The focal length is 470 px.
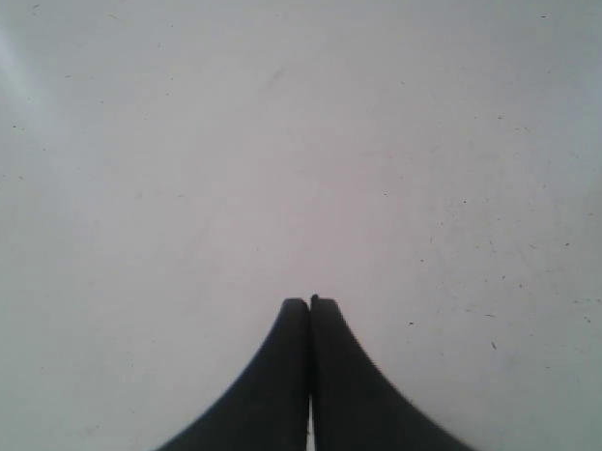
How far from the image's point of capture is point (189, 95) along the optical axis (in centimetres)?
39.9

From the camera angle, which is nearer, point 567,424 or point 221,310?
point 567,424

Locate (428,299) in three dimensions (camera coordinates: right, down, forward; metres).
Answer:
(0.067, 0.039, 0.254)

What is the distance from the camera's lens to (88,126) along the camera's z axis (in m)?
0.375

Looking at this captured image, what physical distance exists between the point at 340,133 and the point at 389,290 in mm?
141

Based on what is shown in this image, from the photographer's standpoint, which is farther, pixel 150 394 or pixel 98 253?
pixel 98 253

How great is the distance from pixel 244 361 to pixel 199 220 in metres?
0.101

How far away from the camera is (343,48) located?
438mm

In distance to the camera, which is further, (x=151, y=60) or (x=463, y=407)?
(x=151, y=60)

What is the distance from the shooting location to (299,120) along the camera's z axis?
0.367 m

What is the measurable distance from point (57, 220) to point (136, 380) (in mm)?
132

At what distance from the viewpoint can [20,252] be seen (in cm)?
29.1

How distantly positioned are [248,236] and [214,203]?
0.039 m

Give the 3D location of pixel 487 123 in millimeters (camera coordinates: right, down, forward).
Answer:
(138, -76, 350)

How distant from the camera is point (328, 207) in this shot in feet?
0.993

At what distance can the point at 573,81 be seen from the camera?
0.378 metres

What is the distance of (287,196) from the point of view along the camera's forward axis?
1.022ft

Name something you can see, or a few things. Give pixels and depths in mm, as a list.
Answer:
- bare white table [286,141]: 350 mm
